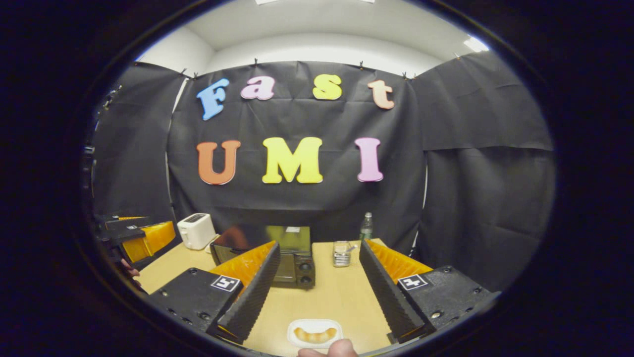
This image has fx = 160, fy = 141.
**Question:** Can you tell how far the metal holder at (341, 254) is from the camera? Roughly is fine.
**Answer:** About 637 mm.

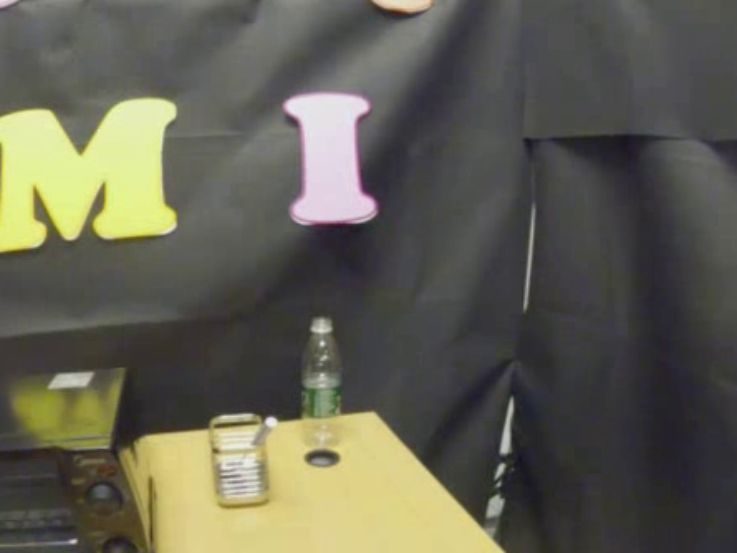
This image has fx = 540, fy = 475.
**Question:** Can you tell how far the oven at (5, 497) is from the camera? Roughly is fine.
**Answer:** About 460 mm.

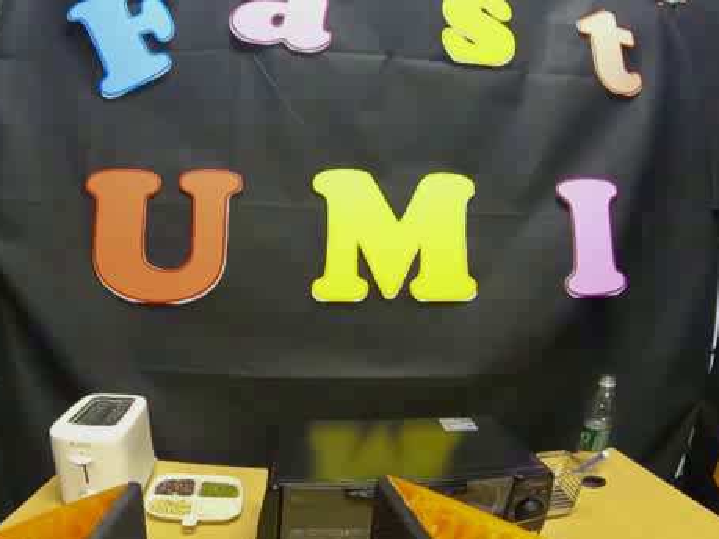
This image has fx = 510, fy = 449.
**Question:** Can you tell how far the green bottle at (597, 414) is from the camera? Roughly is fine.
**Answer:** About 759 mm.

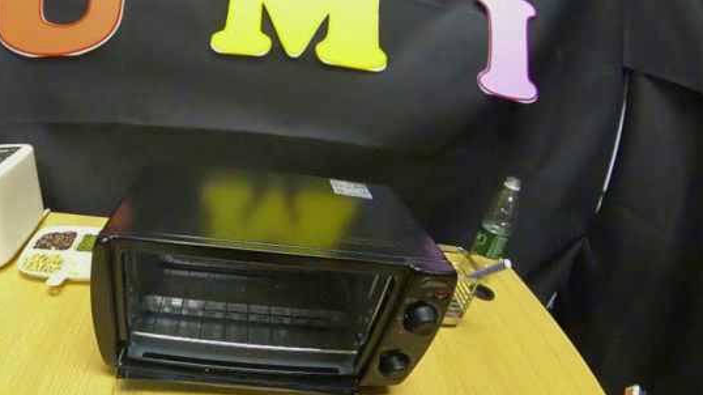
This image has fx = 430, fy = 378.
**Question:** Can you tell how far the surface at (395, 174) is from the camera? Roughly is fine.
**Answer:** About 856 mm.

